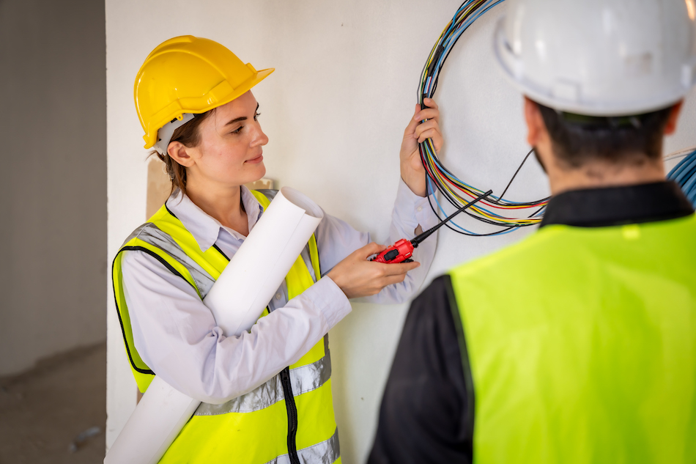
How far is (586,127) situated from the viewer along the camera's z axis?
571 mm

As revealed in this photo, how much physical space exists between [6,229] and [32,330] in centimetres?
81

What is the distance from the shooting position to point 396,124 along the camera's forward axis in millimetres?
1474

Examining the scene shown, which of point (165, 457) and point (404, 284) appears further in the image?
point (404, 284)

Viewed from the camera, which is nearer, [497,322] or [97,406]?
[497,322]

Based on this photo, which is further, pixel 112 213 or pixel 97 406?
pixel 97 406

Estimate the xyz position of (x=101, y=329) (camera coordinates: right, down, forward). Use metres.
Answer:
(-2.11, 0.83, 4.10)

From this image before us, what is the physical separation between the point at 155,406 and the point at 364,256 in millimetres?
624

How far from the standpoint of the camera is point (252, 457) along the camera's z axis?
3.81ft

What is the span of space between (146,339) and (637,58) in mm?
1048

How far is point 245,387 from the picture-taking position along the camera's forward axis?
1080 millimetres

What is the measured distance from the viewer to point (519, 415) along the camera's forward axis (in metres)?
0.54

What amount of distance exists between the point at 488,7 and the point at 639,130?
705mm

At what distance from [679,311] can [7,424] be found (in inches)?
151

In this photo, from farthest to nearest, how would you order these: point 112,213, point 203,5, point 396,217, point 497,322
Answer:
point 112,213 > point 203,5 > point 396,217 > point 497,322

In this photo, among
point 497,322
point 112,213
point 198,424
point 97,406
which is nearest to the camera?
point 497,322

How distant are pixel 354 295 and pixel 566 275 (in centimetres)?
72

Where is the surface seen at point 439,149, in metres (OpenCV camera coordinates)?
(0.25, -0.22, 1.30)

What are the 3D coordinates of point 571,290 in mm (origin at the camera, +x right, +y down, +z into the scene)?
(254, 66, 543)

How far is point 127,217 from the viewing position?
2.29 m

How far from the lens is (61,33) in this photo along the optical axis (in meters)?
3.64

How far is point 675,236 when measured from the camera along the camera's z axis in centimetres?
57

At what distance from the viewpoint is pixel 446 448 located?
1.85 feet
